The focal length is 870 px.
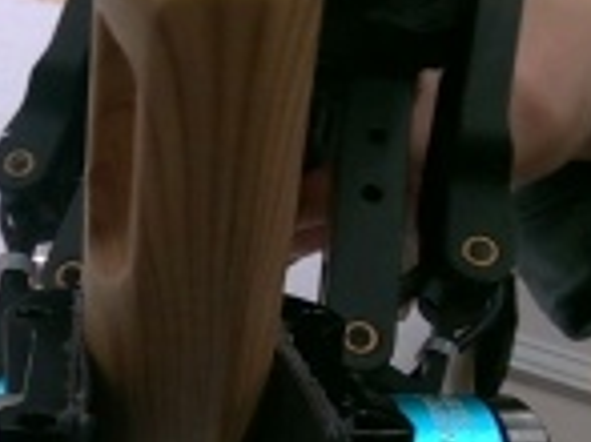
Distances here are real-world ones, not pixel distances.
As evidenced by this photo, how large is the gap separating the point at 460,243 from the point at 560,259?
0.503 feet

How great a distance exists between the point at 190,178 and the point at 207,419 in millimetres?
26

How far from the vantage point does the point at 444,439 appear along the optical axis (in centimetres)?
8.8

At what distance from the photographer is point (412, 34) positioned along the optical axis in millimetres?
162

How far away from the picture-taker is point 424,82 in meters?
0.174

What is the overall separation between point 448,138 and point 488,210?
0.051 ft

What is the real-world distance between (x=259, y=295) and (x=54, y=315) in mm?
35

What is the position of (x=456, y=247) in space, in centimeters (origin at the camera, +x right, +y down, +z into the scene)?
(2.4, 0.4, 14.7)

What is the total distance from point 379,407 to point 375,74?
89 mm

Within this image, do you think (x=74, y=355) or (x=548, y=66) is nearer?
(x=74, y=355)

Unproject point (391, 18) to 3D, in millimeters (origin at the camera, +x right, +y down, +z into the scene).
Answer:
(15, -34, 161)

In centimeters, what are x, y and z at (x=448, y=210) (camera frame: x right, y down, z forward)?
(2.3, -0.1, 15.0)

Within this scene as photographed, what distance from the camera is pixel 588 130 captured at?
25.0 centimetres

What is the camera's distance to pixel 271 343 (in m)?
0.086

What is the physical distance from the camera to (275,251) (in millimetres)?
79

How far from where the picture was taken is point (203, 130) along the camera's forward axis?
0.070 m

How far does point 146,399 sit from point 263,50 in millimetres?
36

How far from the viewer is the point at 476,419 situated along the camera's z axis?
9.1 cm

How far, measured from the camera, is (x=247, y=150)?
7.2 centimetres
